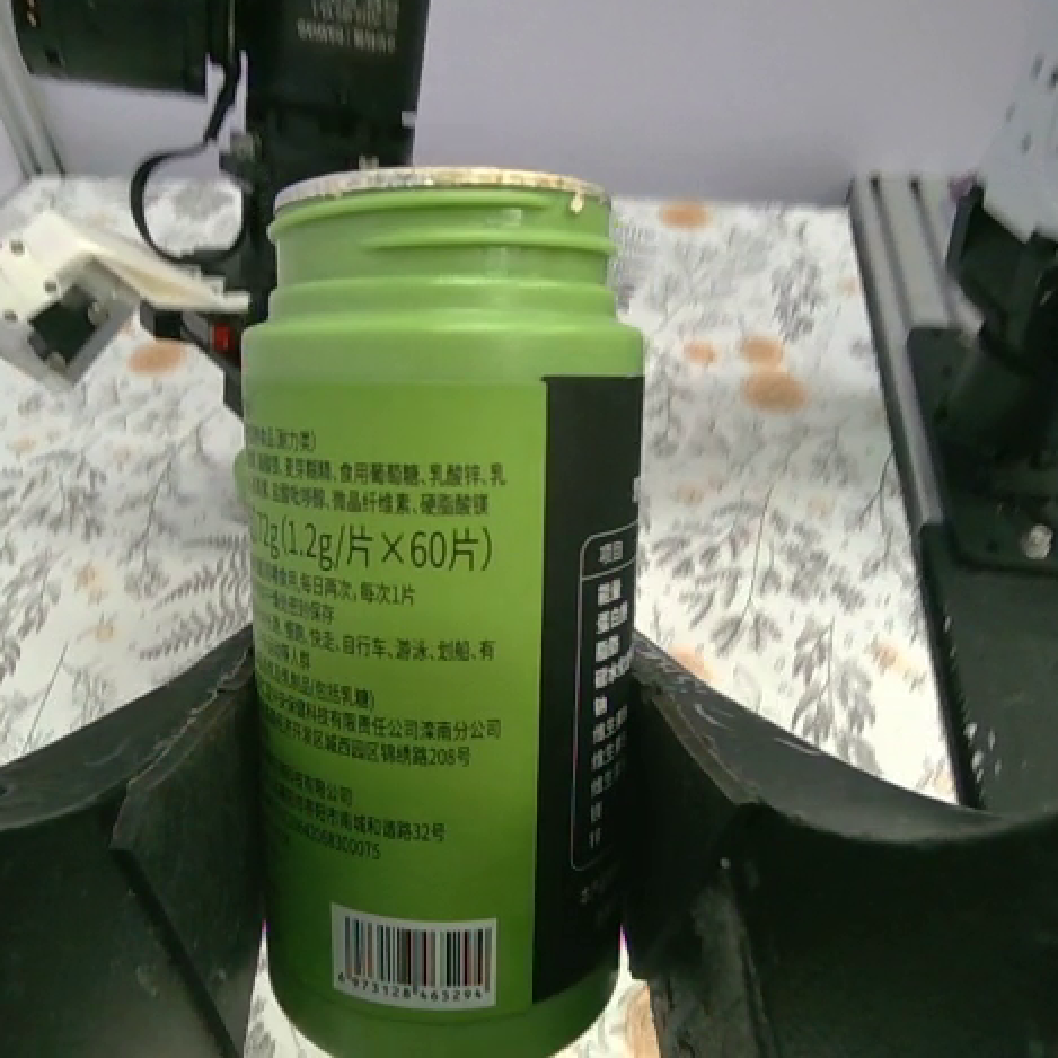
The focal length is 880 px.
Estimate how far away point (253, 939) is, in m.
0.117
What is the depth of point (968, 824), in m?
0.063
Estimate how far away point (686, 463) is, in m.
0.503
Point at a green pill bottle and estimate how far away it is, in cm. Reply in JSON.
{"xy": [434, 562], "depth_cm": 9.1}
